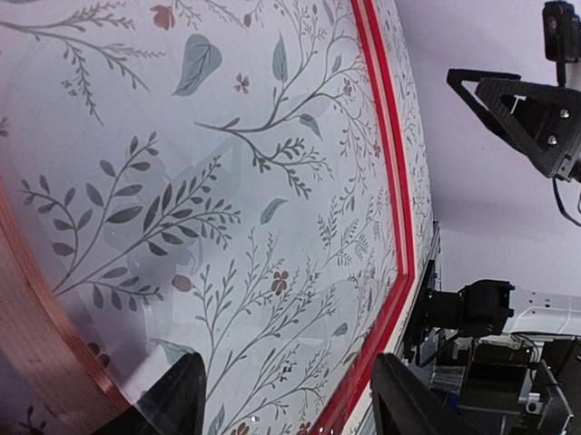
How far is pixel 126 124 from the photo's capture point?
9.1 centimetres

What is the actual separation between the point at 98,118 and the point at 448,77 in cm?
28.4

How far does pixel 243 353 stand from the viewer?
0.138 metres

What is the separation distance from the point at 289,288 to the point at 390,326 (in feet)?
0.546

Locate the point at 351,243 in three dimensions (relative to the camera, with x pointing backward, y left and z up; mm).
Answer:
(-235, -49, -23)

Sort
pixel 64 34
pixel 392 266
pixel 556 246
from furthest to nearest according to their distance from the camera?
pixel 556 246 > pixel 392 266 > pixel 64 34

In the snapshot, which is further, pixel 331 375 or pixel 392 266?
pixel 392 266

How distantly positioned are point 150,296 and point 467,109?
57.2 cm

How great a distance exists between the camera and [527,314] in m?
0.342

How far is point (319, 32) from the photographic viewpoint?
19.5 cm

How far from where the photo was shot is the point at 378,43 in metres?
0.258

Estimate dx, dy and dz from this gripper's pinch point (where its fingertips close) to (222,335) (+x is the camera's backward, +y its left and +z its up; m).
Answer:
(-0.034, 0.029, -0.002)

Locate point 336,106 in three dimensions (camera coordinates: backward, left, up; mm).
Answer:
(-213, -35, 78)

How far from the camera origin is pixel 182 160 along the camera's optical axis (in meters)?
0.111

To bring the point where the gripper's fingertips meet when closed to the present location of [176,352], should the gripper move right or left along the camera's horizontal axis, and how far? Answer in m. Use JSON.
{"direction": "left", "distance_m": 0.044}

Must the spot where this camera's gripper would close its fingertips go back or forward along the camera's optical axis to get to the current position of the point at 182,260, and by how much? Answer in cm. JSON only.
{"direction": "forward", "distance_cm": 1.8}

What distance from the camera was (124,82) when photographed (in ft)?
0.291

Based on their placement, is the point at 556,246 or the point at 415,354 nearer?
the point at 415,354

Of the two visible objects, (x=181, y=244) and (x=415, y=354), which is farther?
(x=415, y=354)

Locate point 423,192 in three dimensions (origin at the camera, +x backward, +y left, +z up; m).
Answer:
(-0.475, -0.223, 0.034)

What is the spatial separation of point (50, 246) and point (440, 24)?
59.8 cm

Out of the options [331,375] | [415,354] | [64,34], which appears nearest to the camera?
[64,34]

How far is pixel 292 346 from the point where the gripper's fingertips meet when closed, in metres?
0.083

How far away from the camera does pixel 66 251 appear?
0.075m

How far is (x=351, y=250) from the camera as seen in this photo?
235mm

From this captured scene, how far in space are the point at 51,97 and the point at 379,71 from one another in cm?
27.7

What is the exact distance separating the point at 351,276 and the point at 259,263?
0.111 metres
